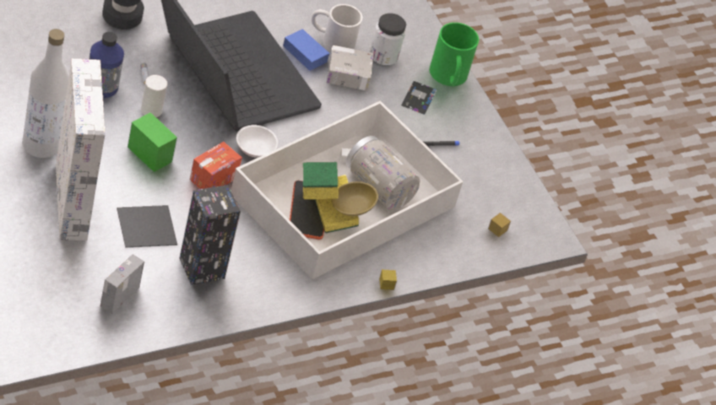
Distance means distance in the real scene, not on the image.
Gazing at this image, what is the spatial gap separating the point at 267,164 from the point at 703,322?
1597 millimetres

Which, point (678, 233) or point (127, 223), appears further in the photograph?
point (678, 233)

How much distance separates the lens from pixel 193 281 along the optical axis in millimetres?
4757

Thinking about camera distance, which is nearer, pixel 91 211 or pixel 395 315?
pixel 91 211

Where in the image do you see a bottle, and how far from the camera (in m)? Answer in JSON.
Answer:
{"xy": [46, 100], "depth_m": 4.801}

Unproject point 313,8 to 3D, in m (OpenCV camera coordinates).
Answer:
(-0.095, -0.419, 5.367)

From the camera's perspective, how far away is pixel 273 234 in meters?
4.88

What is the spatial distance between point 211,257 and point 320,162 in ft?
1.18

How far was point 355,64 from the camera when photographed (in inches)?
205.27

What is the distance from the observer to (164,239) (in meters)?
4.83

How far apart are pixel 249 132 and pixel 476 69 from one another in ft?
5.38

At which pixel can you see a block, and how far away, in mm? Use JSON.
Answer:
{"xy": [152, 142], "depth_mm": 4904}

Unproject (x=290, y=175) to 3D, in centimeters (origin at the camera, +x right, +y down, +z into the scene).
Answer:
(-13.6, -5.3, 500.6)

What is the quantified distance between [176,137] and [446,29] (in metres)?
0.68

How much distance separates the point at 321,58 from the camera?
5.23 meters

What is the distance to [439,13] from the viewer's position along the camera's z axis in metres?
6.71

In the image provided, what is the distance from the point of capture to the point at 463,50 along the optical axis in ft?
17.08

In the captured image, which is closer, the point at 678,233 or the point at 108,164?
the point at 108,164

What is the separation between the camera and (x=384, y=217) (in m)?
4.98
